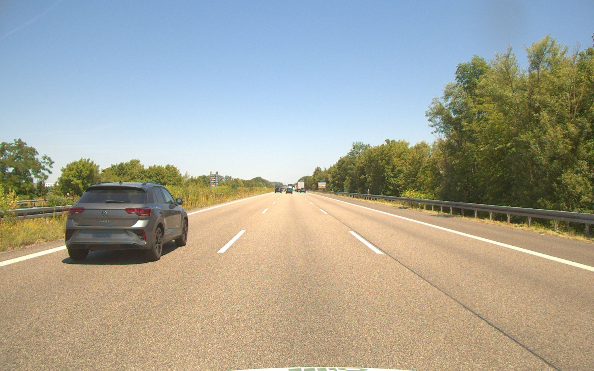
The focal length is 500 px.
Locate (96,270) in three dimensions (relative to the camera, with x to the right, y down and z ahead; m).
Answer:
(-3.79, 1.55, 9.25)

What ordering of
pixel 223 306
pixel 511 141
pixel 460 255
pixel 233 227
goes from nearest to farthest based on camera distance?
pixel 223 306, pixel 460 255, pixel 233 227, pixel 511 141

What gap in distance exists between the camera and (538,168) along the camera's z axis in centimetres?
2414

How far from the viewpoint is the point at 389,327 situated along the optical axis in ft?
18.2

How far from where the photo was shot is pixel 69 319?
5.83 m

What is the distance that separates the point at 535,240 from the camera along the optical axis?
1513cm

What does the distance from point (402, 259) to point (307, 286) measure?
11.6 feet

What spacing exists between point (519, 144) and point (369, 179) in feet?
151

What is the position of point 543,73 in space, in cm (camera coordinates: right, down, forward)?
(1171, -506, 2423)

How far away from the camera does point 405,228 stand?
776 inches

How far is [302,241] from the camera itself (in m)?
14.3

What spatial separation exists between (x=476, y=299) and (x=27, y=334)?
5620mm

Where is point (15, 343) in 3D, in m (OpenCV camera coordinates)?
(-2.80, 1.50, 4.90)

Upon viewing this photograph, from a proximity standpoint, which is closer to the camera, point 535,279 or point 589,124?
point 535,279

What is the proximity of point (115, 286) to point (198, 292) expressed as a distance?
55.8 inches

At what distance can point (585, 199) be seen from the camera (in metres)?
22.6

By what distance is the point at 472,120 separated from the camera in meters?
34.9

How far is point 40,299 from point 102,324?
6.63 feet

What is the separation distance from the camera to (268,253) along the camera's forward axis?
462 inches

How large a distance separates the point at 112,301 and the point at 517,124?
24097 mm

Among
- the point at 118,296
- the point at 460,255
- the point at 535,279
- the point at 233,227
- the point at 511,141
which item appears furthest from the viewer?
the point at 511,141

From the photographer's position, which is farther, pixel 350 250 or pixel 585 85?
pixel 585 85

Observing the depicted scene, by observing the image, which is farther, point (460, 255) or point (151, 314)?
point (460, 255)
